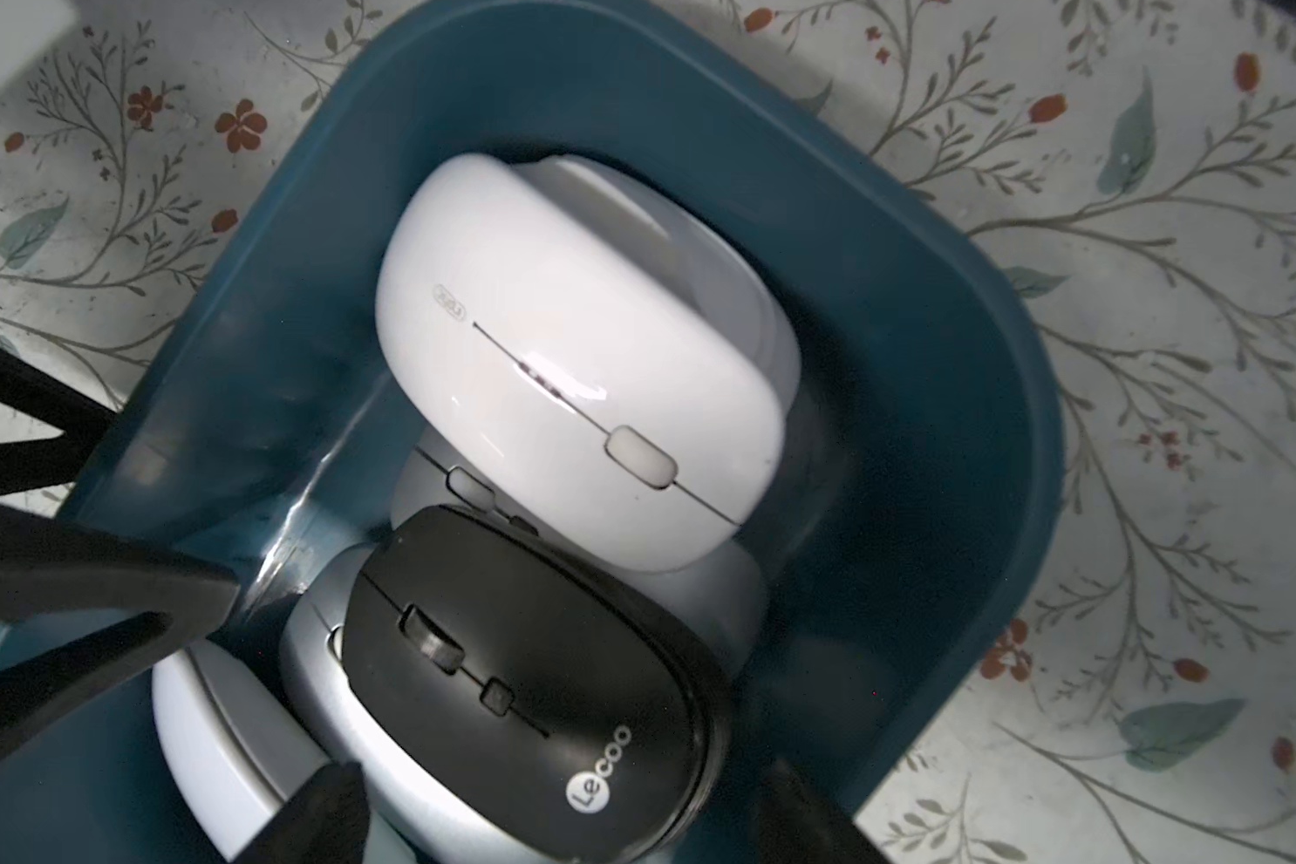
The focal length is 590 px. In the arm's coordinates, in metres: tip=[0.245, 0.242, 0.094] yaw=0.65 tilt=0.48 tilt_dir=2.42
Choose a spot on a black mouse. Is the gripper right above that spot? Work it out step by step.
Black mouse: pixel (542, 687)
Going straight down, the gripper lands at: (591, 707)
Error right in the picture ≈ -0.011 m
Error up in the picture ≈ 0.003 m
Picture right, in the arm's axes = (cos(yaw), sin(yaw)) = (cos(0.65), sin(0.65)) = (0.796, 0.605)
Picture up, in the arm's axes = (-sin(yaw), cos(yaw)) = (-0.605, 0.796)
Move = error right × picture right + error up × picture up = -0.011 × (0.796, 0.605) + 0.003 × (-0.605, 0.796) = (-0.011, -0.004) m
New position = tip + move = (0.245, 0.242) + (-0.011, -0.004) = (0.234, 0.238) m
Distance to move = √((-0.011)² + (-0.004)²) = 0.012 m
Lined up (within 0.02 m)? 0.012 < 0.02, so yes
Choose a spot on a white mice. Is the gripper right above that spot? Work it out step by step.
White mice: pixel (559, 357)
Going straight down, the gripper lands at: (591, 707)
Error right in the picture ≈ -0.007 m
Error up in the picture ≈ 0.072 m
Picture right, in the arm's axes = (cos(yaw), sin(yaw)) = (cos(0.65), sin(0.65)) = (0.796, 0.605)
Picture up, in the arm's axes = (-sin(yaw), cos(yaw)) = (-0.605, 0.796)
Move = error right × picture right + error up × picture up = -0.007 × (0.796, 0.605) + 0.072 × (-0.605, 0.796) = (-0.049, 0.053) m
New position = tip + move = (0.245, 0.242) + (-0.049, 0.053) = (0.196, 0.295) m
Distance to move = √((-0.049)² + 0.053²) = 0.072 m
Lined up (within 0.02 m)? 0.072 ≥ 0.02, so no
